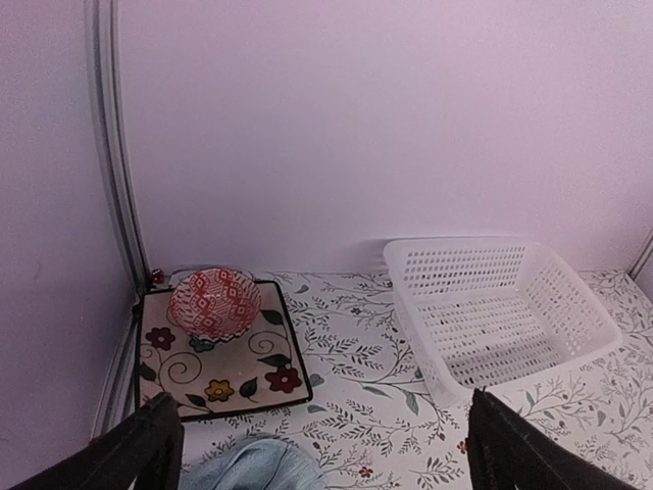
Could you estimate how far point (51, 293) is from the camera? Tell me briefly.
Around 28.8 centimetres.
Point (496, 312) is further than point (81, 133) by how much? Tell me briefly.
Around 21.3 centimetres deeper.
Find the distance between point (51, 293) and point (182, 226). Tell me briefly.
roughly 23.7 centimetres
21 centimetres: is point (103, 35) farther than that from the camera?
yes
